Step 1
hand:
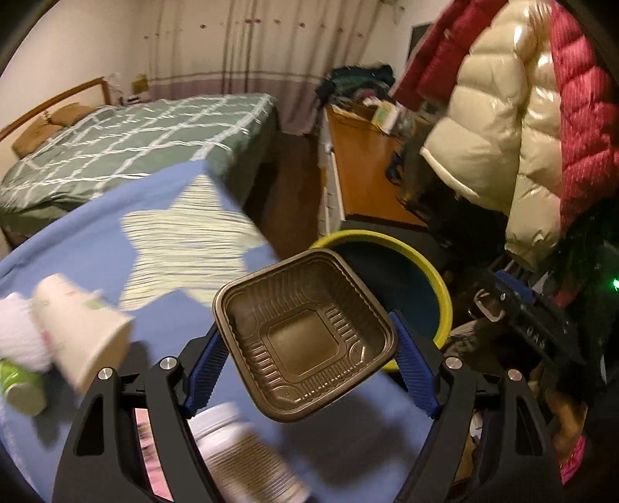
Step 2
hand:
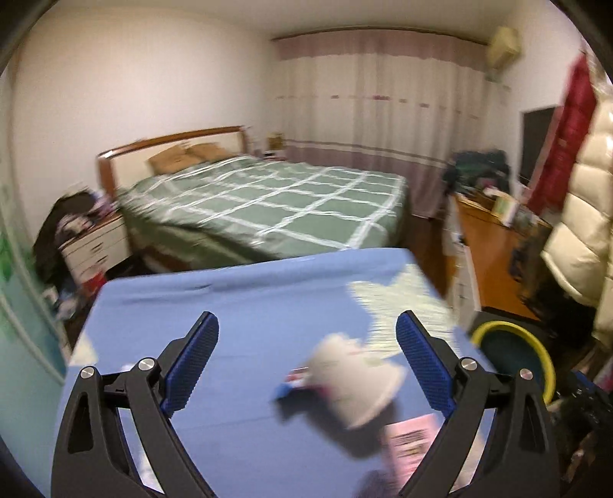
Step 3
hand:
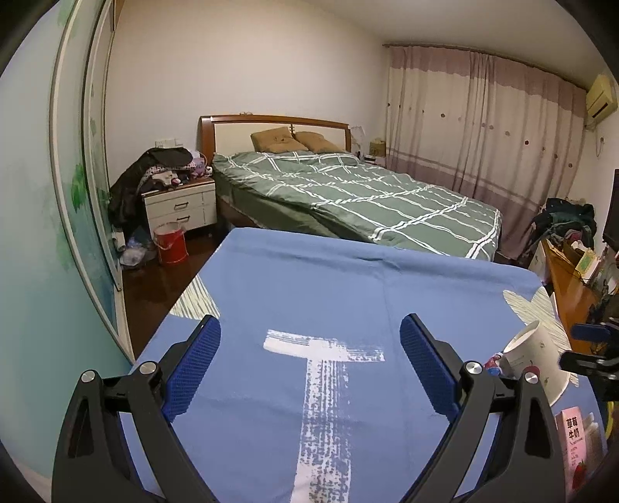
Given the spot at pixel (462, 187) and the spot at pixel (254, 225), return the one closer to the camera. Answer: The spot at pixel (254, 225)
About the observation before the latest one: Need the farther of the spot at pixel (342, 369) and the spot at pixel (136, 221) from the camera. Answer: The spot at pixel (136, 221)
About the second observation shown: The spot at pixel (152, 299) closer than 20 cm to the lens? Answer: No
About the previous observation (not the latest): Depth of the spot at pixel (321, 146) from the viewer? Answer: 301.2 cm
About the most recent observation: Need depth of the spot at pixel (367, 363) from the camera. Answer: 20.7 cm
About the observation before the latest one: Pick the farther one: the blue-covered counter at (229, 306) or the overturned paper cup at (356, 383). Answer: The blue-covered counter
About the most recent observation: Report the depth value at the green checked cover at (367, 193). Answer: 140.3 cm
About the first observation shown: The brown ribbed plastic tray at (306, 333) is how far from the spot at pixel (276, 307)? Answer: 1.9 cm
